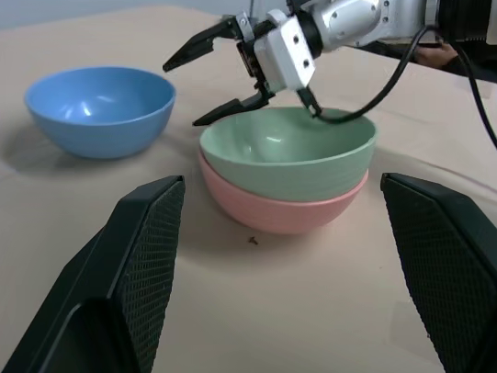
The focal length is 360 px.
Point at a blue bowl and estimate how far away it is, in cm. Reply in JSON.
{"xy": [100, 110], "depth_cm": 39.9}
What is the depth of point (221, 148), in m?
0.320
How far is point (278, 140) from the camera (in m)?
0.353
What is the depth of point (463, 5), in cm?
30.0
